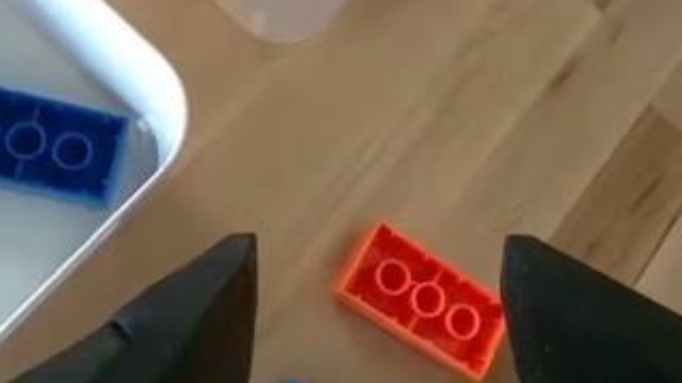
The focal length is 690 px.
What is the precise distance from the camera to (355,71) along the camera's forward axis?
300 mm

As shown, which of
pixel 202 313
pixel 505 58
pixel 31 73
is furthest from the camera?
pixel 505 58

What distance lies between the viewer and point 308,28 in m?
0.282

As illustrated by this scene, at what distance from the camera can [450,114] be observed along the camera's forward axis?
1.009 ft

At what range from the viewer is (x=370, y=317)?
27.0 centimetres

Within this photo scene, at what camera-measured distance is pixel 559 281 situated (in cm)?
9.0

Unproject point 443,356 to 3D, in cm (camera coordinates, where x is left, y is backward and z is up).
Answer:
(-3.8, -26.5, -6.1)

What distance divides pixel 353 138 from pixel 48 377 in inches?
9.31

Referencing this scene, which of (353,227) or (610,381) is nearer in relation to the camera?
(610,381)

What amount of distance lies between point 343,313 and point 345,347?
0.013m

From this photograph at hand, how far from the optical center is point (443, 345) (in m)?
0.271

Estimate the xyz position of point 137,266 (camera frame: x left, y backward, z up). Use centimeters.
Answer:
(7.7, -26.4, -2.8)

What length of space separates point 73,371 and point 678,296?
313mm

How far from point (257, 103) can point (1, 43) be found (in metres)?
0.102

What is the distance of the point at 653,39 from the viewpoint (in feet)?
1.122

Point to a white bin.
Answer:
(67, 13)

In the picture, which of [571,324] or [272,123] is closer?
[571,324]

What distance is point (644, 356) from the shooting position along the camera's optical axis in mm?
71
